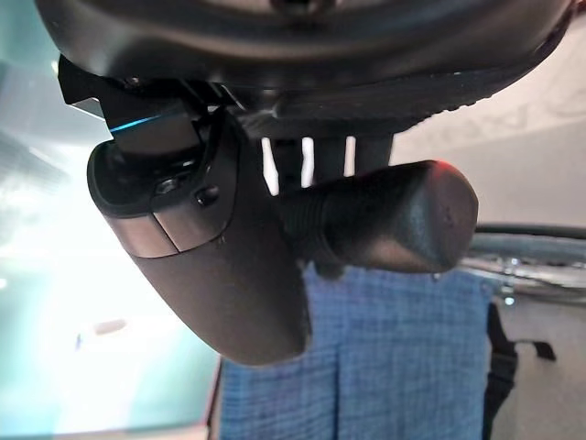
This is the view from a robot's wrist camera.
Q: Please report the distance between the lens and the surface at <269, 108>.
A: Approximately 60mm.
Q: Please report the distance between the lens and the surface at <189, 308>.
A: Approximately 67mm.
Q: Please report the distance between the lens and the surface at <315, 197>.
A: Approximately 95mm.
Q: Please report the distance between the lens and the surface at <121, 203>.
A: Approximately 53mm.
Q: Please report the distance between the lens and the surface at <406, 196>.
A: Approximately 75mm.
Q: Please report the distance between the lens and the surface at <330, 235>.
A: Approximately 88mm.
